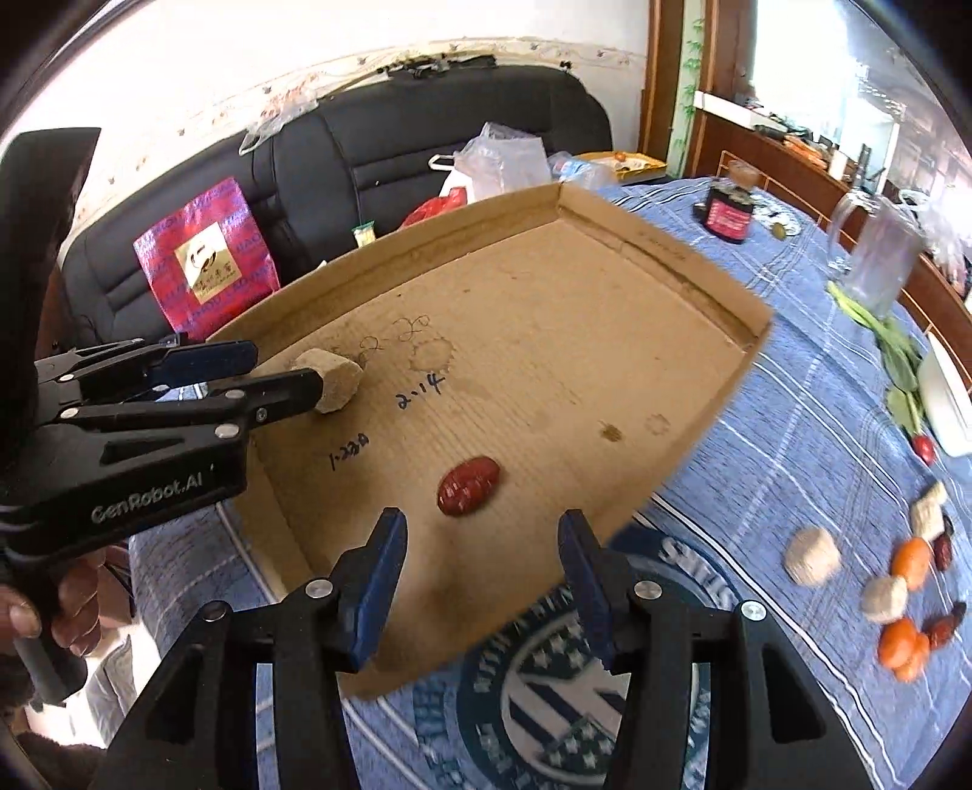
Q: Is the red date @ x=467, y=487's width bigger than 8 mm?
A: yes
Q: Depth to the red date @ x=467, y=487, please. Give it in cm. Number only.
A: 15.0
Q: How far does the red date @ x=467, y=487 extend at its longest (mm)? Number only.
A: 30
